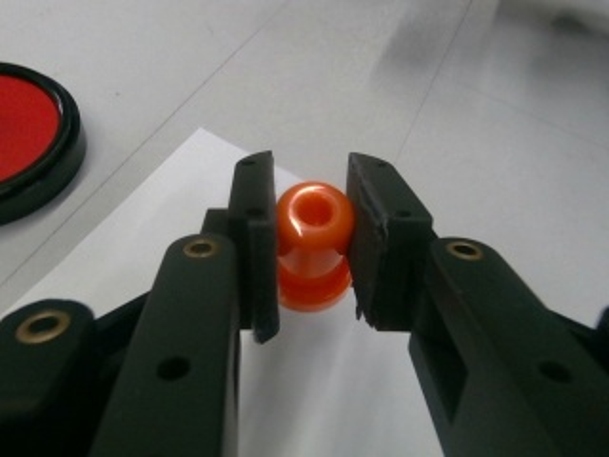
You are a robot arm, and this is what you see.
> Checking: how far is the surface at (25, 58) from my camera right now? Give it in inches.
The surface at (25, 58) sits about 7 inches away.
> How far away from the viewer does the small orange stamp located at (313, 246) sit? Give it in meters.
Its depth is about 0.09 meters.
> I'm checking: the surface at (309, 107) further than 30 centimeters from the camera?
No
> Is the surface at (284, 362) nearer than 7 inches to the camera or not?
Yes
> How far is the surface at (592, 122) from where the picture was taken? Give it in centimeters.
Roughly 22 centimeters.
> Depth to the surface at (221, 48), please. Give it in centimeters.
Close to 20 centimeters.
